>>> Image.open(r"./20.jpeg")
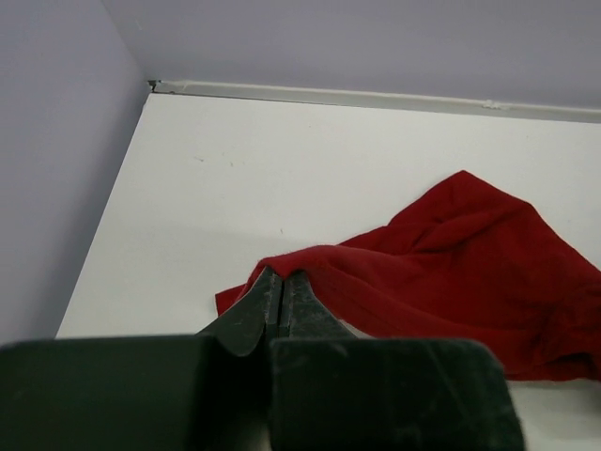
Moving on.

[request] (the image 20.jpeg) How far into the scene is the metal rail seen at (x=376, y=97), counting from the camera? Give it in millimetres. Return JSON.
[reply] {"result_mm": 628}
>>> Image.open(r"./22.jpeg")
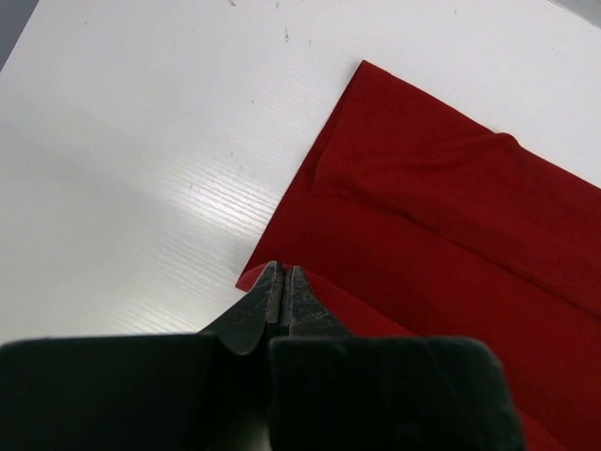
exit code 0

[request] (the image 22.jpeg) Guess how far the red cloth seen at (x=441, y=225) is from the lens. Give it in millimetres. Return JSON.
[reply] {"result_mm": 292}
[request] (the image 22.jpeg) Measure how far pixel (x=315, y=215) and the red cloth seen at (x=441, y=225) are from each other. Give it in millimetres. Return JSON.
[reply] {"result_mm": 102}
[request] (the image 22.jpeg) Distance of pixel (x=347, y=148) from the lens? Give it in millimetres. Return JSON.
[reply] {"result_mm": 288}
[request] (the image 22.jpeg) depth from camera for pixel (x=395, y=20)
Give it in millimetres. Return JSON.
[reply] {"result_mm": 298}
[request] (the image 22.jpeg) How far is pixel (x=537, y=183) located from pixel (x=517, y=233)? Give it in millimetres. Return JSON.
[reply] {"result_mm": 45}
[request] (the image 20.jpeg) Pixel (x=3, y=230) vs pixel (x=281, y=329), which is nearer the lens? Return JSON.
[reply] {"result": "pixel (x=281, y=329)"}
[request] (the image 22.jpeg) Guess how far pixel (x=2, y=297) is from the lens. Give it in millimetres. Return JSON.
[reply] {"result_mm": 276}
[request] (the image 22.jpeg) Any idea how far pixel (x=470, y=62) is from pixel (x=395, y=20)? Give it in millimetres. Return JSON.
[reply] {"result_mm": 71}
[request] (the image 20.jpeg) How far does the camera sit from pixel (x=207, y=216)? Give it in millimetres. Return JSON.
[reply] {"result_mm": 547}
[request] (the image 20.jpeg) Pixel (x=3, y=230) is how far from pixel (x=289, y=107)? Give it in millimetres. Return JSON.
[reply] {"result_mm": 438}
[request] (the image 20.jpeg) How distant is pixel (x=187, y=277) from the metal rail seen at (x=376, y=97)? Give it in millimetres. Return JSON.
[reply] {"result_mm": 427}
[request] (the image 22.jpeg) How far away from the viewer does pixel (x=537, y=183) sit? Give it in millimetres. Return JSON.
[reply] {"result_mm": 300}
